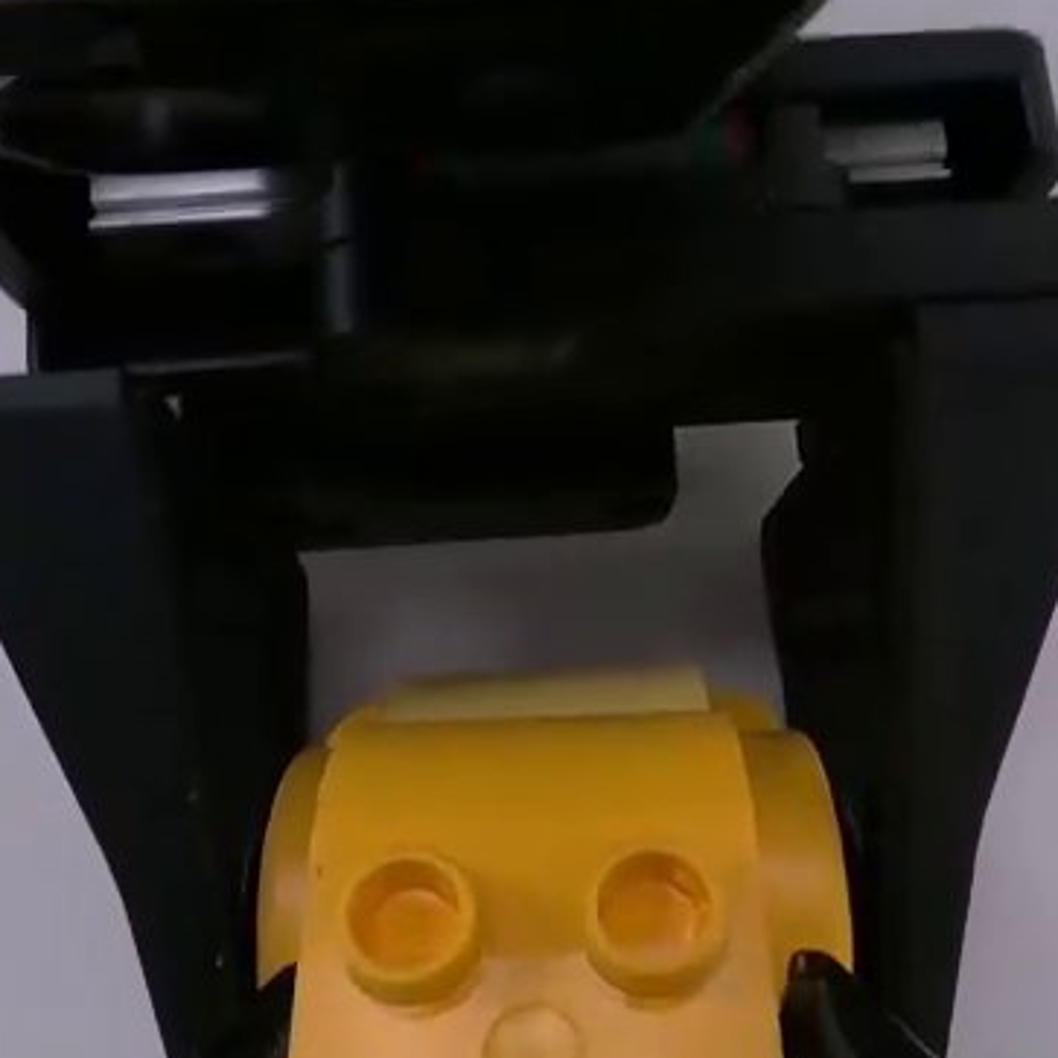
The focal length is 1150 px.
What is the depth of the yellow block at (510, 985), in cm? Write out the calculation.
Actual span ≈ 3.4 cm
Opposite edges: (298, 985), (779, 985)
Apparent span = 779 - 298 = 481 px
Distance from the camera = focal length · actual span / apparent span = 1150 · 3.4 / 481 = 8.1 cm
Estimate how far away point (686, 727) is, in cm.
9.3
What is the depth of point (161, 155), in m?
0.089
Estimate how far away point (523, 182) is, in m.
0.098
